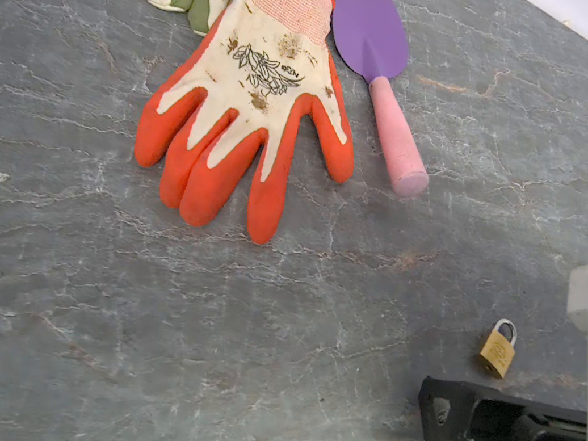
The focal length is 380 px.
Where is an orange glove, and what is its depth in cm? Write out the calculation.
Position in the image: (256, 78)
Edges: (201, 44), (352, 153)
Apparent size = sqrt((352 - 201)^2 + (153 - 44)^2) = 186 px
Actual size: about 12.0 cm
Depth = focal length * actual size / apparent size = 380 * 12.0 / 186 = 24.5 cm
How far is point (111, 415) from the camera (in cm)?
19.7
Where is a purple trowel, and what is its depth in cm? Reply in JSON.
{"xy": [369, 33], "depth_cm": 33.3}
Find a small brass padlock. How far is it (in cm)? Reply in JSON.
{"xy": [498, 352], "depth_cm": 28.2}
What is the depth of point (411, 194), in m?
0.279
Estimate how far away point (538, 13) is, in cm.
46.0
